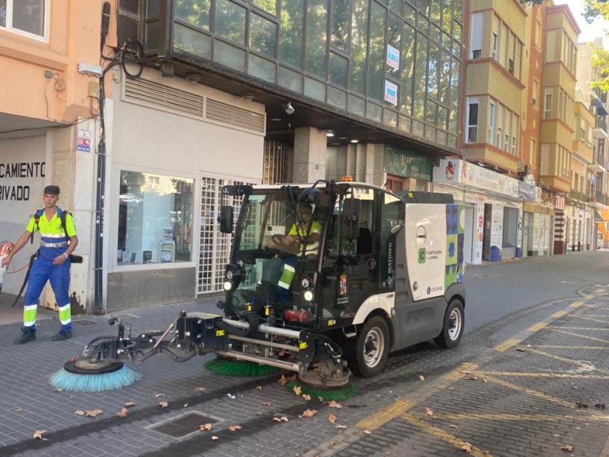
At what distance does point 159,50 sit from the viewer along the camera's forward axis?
916cm

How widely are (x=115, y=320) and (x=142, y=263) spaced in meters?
4.77

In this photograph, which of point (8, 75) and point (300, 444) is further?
point (8, 75)

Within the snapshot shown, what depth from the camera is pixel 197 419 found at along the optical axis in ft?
16.3

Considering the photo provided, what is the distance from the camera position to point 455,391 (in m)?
6.20

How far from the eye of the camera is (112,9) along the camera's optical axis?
9.41 meters

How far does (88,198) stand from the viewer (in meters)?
9.03

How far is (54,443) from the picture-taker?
4258mm

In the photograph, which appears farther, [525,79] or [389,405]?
[525,79]

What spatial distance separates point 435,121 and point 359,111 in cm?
514

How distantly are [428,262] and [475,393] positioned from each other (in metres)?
1.87

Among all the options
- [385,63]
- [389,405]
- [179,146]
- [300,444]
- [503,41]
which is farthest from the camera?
[503,41]

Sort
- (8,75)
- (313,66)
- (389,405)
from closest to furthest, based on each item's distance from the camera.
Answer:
1. (389,405)
2. (8,75)
3. (313,66)

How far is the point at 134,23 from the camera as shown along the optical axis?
9672 millimetres

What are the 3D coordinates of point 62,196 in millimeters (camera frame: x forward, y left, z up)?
(9099, 3959, 529)

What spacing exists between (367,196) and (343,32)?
8.63 metres

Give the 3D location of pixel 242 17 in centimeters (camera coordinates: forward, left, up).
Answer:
(1073, 119, 404)

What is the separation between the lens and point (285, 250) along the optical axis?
5.98 metres

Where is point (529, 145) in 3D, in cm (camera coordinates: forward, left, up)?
(3274, -1299, 477)

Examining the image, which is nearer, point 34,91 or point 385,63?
point 34,91

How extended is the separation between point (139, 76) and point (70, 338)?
463 cm

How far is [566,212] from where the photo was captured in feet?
143

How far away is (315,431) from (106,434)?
67.6 inches
